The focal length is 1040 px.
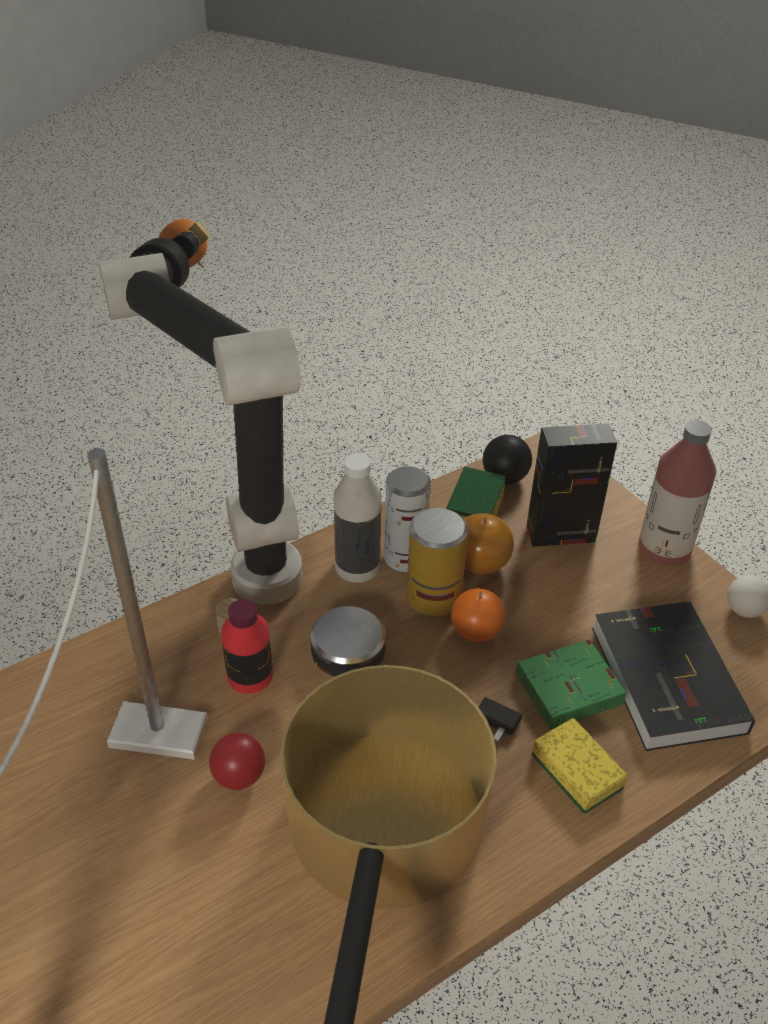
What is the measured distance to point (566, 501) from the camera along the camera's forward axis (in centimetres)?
128.0

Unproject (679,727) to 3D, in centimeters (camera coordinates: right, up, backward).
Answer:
(31.1, -22.7, -109.9)

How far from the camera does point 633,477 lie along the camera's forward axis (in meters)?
2.524

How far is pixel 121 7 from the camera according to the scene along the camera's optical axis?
4.196m

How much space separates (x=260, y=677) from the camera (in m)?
1.142

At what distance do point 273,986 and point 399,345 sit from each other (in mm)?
2189

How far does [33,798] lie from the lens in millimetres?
1054

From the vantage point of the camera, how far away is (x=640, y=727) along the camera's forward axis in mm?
1119

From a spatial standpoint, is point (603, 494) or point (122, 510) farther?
point (122, 510)

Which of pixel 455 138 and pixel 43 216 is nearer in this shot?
pixel 43 216

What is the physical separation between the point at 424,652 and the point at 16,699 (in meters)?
0.455

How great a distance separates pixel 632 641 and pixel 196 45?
13.810ft

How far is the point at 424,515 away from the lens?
119.0 centimetres

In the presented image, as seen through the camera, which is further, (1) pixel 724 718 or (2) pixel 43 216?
(2) pixel 43 216

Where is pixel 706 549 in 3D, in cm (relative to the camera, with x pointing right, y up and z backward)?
(72.5, -8.4, -234.7)

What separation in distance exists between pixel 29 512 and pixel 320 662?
1452 mm

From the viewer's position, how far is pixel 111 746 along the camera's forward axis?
3.592 feet
